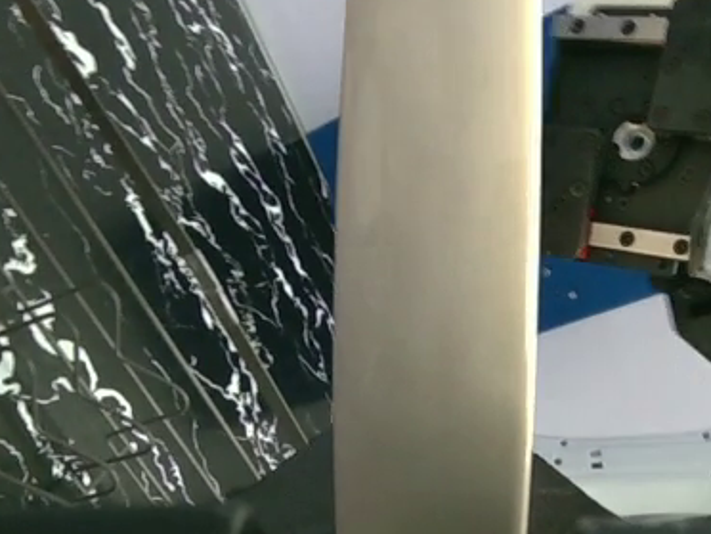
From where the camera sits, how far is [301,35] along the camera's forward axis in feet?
2.79

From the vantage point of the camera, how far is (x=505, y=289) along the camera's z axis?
59mm

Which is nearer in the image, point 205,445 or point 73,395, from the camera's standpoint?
point 205,445

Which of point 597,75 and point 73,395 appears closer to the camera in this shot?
point 597,75

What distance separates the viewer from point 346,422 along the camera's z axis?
6.3cm

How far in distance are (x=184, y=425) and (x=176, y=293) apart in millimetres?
453

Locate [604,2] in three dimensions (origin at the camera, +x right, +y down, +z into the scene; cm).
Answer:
(9.6, -10.2, 28.0)

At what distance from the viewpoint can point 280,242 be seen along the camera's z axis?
0.69 metres

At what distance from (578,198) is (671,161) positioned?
0.04 meters

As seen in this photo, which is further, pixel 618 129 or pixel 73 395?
pixel 73 395

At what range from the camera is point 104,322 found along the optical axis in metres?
0.49

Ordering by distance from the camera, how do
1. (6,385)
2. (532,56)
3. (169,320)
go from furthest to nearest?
1. (169,320)
2. (6,385)
3. (532,56)

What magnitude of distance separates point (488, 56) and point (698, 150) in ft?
0.75

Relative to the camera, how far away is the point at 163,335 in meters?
0.53

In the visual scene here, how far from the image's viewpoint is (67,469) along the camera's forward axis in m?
0.09

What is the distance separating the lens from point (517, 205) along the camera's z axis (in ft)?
0.20

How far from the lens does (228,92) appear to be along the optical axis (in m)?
0.70

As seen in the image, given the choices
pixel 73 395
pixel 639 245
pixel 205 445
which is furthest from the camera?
pixel 73 395

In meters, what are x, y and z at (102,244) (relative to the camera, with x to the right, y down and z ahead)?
(-0.164, -0.015, 0.507)

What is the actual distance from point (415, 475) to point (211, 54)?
680mm

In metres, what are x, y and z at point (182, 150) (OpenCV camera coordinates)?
(-0.135, -0.092, 0.612)

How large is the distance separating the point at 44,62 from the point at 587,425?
0.67m
